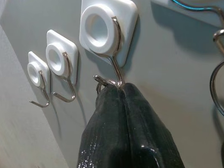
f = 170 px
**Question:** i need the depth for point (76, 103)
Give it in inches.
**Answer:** It's roughly 7.0 inches from the lens.

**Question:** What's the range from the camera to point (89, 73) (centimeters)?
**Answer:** About 14.4 centimeters.

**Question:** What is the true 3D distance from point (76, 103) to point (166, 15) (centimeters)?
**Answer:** That's roughly 12.5 centimeters.

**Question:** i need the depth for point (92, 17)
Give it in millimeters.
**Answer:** 106 millimeters, roughly.

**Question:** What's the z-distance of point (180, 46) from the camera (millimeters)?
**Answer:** It's about 87 millimeters away.

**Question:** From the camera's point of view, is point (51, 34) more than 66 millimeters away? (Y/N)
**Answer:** Y

